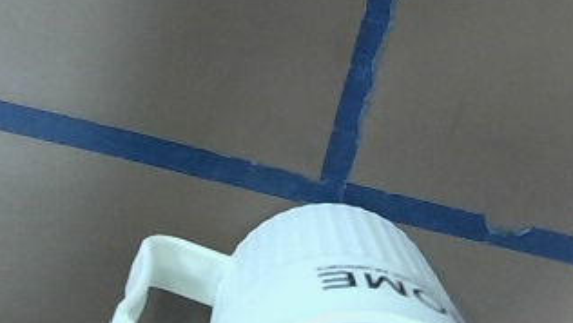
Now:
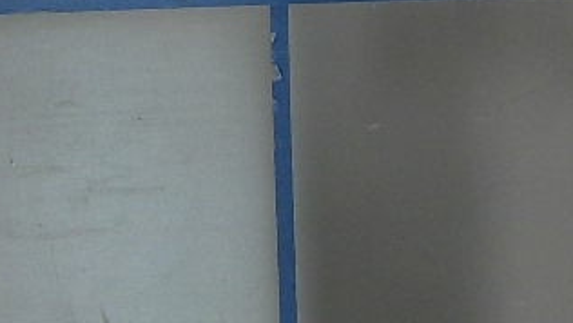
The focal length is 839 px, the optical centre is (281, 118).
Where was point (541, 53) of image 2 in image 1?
[48, 232]
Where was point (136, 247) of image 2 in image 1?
out of view
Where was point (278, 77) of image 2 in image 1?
out of view
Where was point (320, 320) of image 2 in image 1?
out of view
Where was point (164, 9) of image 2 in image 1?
out of view
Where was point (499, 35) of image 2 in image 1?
out of view
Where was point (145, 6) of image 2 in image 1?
out of view
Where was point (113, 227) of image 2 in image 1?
out of view
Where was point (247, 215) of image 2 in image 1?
out of view
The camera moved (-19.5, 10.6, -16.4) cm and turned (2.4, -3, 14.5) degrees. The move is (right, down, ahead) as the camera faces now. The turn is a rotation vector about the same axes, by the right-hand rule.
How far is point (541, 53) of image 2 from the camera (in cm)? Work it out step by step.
Match in image 1: (48, 232)
Lens distortion: small
With the camera's turn undone = (48, 232) rotated by (-2.4, 3, -14.5) degrees = (133, 315)
Disparity in x = 133 - 541 = -408 px
Pixels from centre = 133 - 281 = -148 px
Depth = (focal length * move right - pixels from centre * move ahead) / disparity = (839 * (-19.5) - (-148) * (-16.4)) / (-408) = (-16360.5 - 2427.2) / (-408) = -18787.7 / (-408) = 46.0 cm
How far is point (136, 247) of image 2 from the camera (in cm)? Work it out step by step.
Match in image 1: out of view, so can't triangulate
Depth ≈ 47.6 cm
